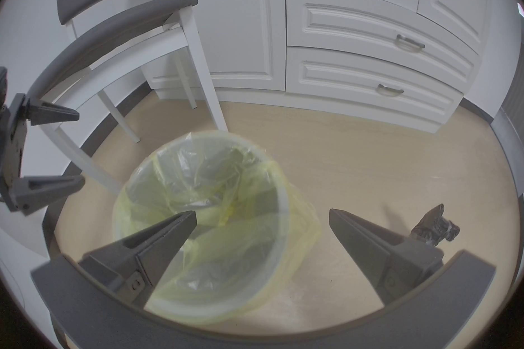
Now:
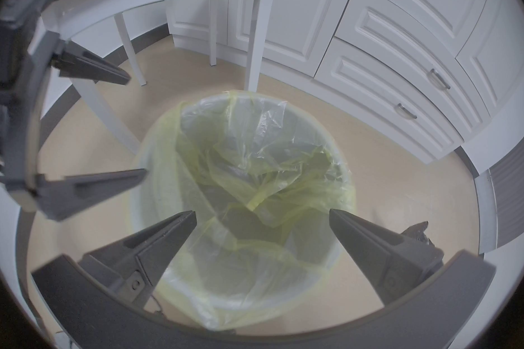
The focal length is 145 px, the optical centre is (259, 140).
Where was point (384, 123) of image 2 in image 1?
[373, 109]
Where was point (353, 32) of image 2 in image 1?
[302, 34]
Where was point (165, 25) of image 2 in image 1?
[145, 83]
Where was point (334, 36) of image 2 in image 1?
[287, 45]
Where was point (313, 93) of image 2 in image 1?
[291, 105]
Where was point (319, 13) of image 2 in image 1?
[265, 31]
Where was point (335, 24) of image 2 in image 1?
[283, 34]
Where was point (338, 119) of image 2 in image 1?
[323, 122]
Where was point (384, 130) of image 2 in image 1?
[376, 116]
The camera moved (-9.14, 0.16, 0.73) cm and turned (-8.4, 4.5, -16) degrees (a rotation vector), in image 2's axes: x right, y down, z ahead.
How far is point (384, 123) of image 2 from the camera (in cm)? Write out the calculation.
In image 1: (373, 109)
Lens distortion: too large to triangulate
Estimated depth ≈ 51.2 cm
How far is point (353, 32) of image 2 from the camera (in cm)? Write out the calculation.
In image 1: (302, 34)
Lens distortion: too large to triangulate
Estimated depth ≈ 33.6 cm
